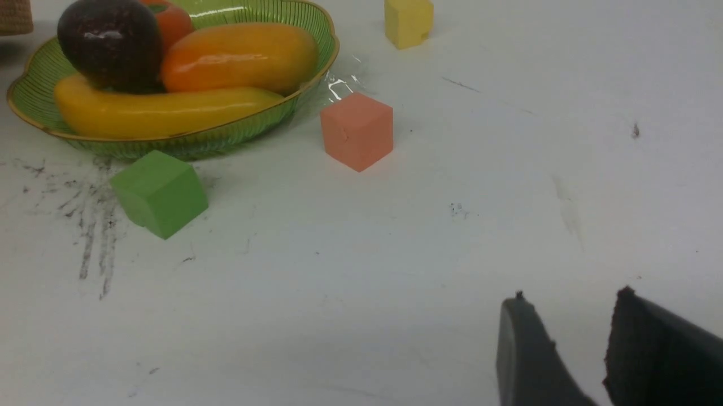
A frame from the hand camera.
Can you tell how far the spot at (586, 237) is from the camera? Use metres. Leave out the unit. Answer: 0.292
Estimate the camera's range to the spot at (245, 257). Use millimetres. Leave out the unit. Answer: 299
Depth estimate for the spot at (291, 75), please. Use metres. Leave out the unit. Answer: 0.382
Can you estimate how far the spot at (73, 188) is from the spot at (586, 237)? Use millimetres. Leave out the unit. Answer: 334
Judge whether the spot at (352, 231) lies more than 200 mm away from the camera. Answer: Yes.
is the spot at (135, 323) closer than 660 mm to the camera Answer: Yes.
